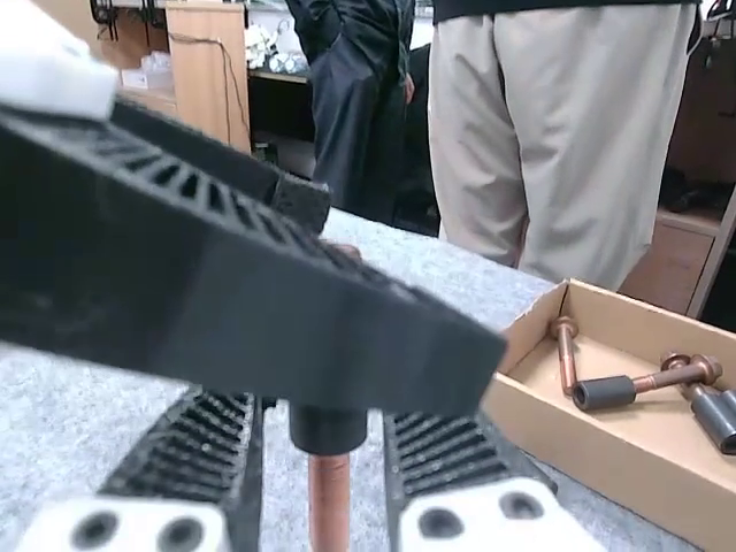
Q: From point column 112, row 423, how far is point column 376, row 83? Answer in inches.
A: 55.2
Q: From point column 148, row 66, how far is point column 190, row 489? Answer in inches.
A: 104.6
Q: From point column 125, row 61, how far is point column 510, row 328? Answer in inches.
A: 104.3
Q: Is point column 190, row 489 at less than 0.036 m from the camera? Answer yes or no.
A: no
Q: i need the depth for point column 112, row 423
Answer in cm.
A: 30.6
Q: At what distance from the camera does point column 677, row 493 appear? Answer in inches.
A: 9.4
